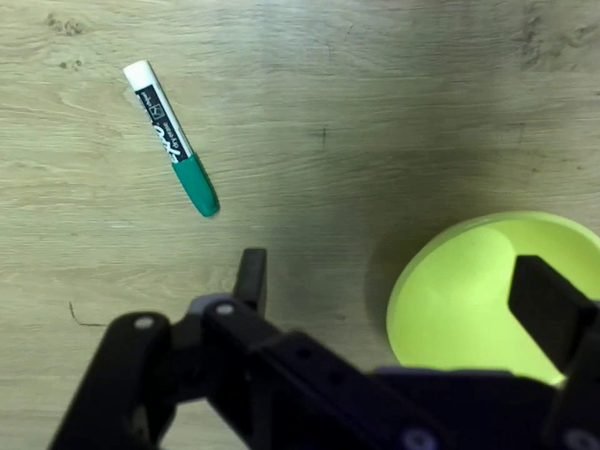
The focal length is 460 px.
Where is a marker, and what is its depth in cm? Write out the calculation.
Position in the image: (138, 72)
Edges: (134, 63), (212, 215)
Size in pixels = √((212 - 134)² + (215 - 63)²) = 171 px
True size ≈ 13.0 cm
Distance = focal length · true size / size in pixels = 460 · 13.0 / 171 = 35.0 cm
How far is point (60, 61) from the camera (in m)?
0.34
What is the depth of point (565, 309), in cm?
12.7
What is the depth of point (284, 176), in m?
0.38
